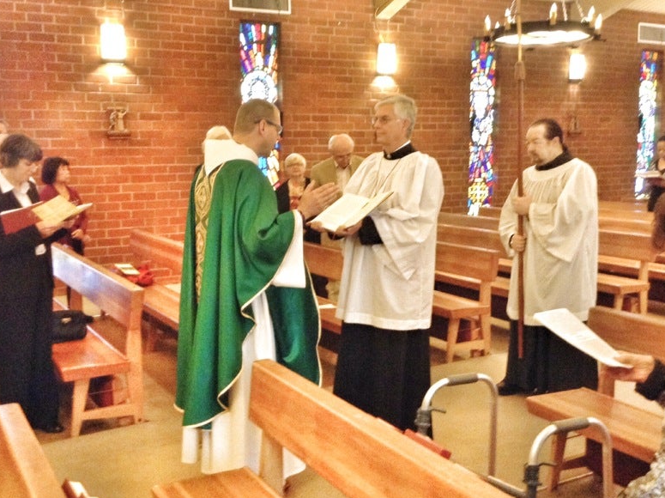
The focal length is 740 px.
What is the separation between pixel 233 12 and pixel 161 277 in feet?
9.30

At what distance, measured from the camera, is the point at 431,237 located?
3739 millimetres

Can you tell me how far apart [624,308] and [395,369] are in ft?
10.5

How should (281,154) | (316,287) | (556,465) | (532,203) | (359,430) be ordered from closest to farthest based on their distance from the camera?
(359,430) < (556,465) < (532,203) < (316,287) < (281,154)

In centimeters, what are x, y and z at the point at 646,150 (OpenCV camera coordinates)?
(464, -145, 1108)

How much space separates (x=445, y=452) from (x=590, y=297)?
282 centimetres

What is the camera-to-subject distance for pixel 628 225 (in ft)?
24.7

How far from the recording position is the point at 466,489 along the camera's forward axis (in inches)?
62.8

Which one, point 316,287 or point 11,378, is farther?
point 316,287

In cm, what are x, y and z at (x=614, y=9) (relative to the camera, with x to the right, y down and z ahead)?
(351, -298, 928)

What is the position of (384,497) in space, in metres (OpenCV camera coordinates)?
(0.13, 0.61, 1.84)

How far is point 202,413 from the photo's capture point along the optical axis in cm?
312

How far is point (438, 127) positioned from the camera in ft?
29.9

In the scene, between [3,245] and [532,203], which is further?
[532,203]

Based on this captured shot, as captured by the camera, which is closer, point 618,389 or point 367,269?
point 367,269

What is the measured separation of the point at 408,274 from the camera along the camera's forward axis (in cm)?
367

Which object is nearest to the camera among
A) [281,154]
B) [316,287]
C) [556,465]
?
[556,465]

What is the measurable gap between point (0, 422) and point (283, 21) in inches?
261

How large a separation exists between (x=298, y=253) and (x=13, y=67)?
15.7ft

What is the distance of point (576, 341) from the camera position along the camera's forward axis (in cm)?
217

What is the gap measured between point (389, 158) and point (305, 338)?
1.09m

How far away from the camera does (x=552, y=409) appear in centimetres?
301

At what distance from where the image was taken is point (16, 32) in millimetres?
6631
